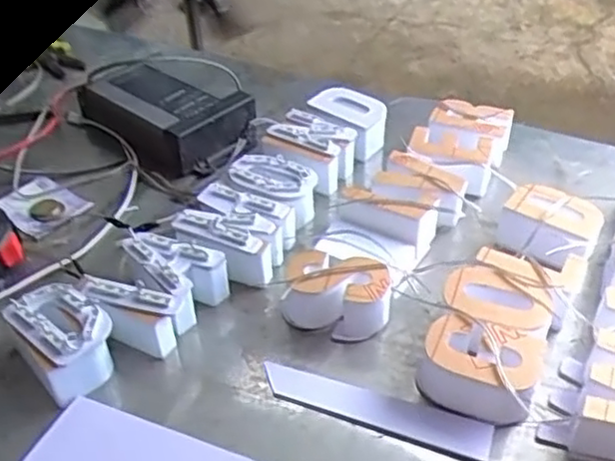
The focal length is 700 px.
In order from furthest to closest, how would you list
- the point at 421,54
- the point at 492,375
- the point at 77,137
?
the point at 421,54
the point at 77,137
the point at 492,375

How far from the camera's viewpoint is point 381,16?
2.833 metres

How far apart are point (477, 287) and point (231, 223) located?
21.5 centimetres

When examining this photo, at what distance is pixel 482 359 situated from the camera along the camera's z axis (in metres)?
0.498

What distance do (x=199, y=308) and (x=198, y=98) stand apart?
265mm

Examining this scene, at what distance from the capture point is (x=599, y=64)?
2.692m

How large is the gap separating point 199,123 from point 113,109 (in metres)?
0.108

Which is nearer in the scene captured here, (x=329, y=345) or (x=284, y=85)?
(x=329, y=345)

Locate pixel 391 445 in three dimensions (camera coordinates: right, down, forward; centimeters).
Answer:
(6.1, 15.5, 49.9)

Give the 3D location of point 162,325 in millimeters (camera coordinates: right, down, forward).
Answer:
(-111, 73, 540)

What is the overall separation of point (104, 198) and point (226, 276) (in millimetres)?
192

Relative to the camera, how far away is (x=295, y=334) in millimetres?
578

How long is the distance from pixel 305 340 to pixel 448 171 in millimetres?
228

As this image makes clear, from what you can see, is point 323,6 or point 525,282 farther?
point 323,6

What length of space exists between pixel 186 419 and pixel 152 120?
339 millimetres

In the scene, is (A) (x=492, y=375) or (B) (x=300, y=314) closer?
(A) (x=492, y=375)

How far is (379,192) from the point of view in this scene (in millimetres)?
645

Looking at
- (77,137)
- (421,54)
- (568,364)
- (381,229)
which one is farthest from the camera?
(421,54)

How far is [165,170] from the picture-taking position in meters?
0.762

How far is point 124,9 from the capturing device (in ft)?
7.624

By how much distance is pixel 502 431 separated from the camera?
0.504 m

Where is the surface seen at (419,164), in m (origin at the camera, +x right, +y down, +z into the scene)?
(0.109, -0.065, 0.675)

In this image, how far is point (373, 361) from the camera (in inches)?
21.96
